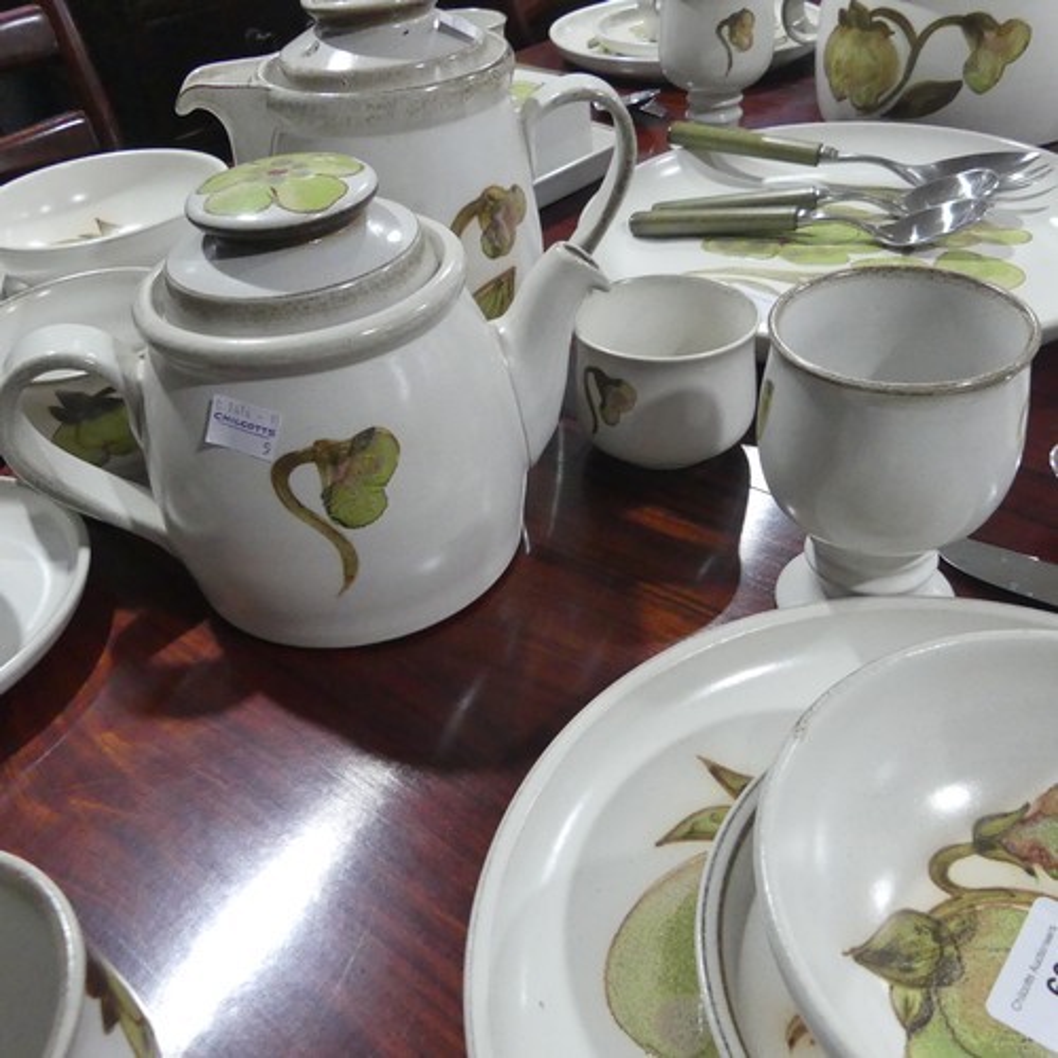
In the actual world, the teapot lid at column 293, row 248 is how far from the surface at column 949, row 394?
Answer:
22 centimetres
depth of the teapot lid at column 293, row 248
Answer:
55 centimetres
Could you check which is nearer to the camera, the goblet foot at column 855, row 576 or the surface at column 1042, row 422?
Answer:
the goblet foot at column 855, row 576
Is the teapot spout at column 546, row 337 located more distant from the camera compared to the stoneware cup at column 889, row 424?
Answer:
yes
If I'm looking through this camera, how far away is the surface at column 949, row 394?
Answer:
52 centimetres
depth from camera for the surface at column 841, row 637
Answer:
56 centimetres
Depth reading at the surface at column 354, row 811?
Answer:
56 centimetres
